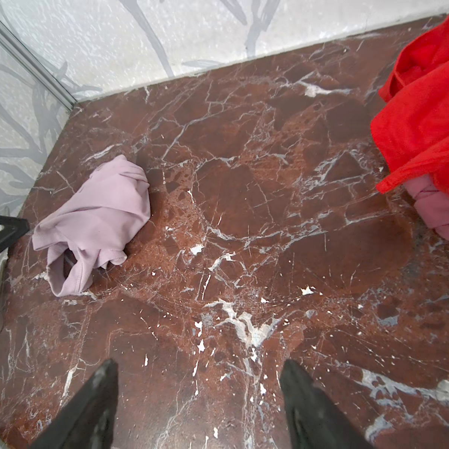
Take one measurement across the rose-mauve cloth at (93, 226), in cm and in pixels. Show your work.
True size ≈ 14.2 cm
Edge pixels: (68, 200), (125, 259)
Size in the image = sqrt((125 - 68)^2 + (259 - 200)^2) = 82 px
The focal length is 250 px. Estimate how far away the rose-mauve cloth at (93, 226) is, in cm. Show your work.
Depth = focal length * true size / size in the image = 250 * 14.2 / 82 = 43.3 cm
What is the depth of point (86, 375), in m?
0.374
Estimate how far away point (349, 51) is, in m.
0.395
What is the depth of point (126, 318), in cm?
38.3
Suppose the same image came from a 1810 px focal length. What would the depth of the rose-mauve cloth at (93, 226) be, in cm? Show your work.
Depth = focal length * true size / size in the image = 1810 * 14.2 / 82 = 313.4 cm
